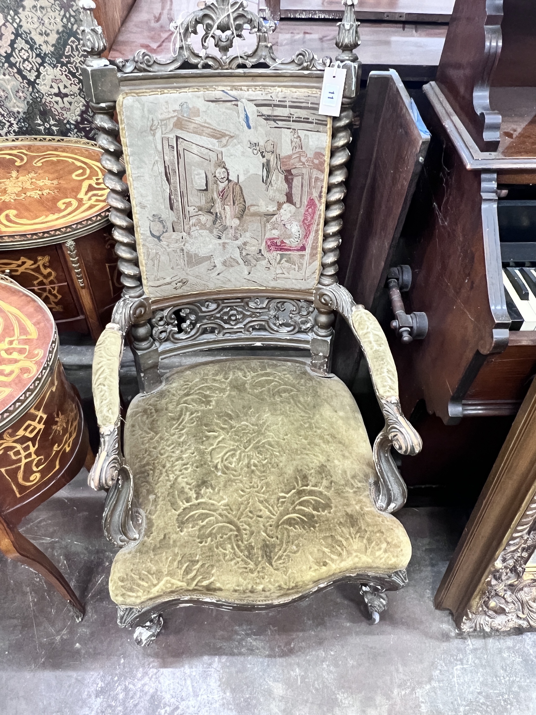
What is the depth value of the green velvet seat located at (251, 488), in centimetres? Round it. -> Approximately 148 centimetres
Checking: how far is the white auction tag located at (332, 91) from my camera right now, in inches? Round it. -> Approximately 54 inches
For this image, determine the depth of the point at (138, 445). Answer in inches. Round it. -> Approximately 61 inches
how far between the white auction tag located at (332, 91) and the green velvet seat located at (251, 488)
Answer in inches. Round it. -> Approximately 34 inches
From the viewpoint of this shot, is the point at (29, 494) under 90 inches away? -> Yes
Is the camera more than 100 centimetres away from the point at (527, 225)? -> Yes
